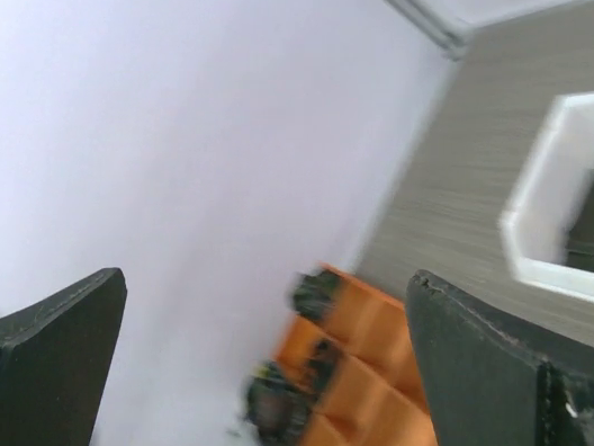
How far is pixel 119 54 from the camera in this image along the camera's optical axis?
680 millimetres

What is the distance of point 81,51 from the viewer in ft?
2.164

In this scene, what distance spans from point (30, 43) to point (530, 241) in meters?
0.657

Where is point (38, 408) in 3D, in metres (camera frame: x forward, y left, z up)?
(0.093, 0.051, -0.036)

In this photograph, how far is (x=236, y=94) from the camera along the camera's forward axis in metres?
0.757

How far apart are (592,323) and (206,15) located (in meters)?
0.627

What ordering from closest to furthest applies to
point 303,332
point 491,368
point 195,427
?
point 491,368, point 303,332, point 195,427

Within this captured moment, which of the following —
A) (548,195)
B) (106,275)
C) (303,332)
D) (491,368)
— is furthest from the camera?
(303,332)

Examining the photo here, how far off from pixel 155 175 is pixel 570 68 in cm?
57.1

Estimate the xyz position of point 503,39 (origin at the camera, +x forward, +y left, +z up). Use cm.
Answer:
(74.0, -30.7, 27.3)

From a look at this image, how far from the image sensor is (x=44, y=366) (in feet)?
0.312

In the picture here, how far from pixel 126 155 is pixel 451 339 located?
0.672m

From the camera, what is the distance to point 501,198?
600 mm

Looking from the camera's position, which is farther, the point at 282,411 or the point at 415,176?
the point at 415,176

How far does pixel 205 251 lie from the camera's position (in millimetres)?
779

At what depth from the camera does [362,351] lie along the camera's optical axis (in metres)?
0.613

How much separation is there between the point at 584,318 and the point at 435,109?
44.5 cm

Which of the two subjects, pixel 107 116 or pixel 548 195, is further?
pixel 107 116

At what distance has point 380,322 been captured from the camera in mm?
615

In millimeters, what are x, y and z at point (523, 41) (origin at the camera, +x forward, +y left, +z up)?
(700, -319, 257)

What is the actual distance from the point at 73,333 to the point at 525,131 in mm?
624

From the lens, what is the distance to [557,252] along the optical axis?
48.0 centimetres

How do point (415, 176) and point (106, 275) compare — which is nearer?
point (106, 275)
